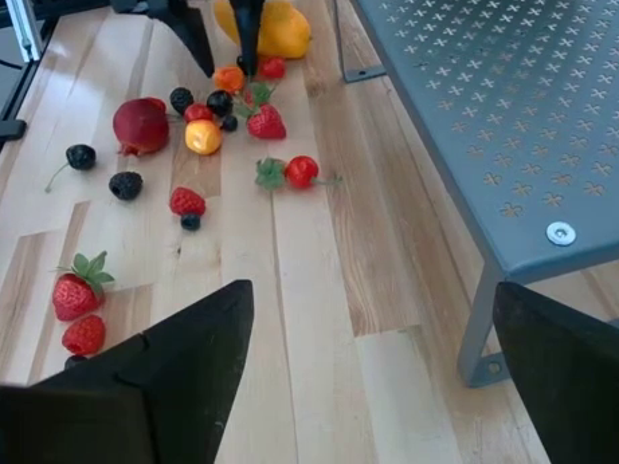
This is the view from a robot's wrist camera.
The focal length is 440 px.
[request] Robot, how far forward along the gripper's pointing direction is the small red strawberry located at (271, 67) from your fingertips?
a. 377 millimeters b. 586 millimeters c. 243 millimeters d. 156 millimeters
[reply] a
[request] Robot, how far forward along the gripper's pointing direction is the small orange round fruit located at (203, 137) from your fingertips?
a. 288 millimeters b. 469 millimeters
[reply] a
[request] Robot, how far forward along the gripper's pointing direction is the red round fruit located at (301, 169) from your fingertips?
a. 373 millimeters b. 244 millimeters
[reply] b
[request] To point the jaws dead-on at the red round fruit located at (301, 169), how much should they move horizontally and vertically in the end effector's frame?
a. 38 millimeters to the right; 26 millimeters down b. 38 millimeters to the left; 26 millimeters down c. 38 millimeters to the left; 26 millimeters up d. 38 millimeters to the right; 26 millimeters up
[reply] b
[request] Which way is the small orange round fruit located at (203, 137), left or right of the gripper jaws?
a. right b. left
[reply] b
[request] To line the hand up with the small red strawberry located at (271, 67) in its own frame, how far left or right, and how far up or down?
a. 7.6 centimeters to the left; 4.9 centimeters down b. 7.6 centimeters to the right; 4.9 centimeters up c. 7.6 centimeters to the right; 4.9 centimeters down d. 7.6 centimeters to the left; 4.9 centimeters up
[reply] d
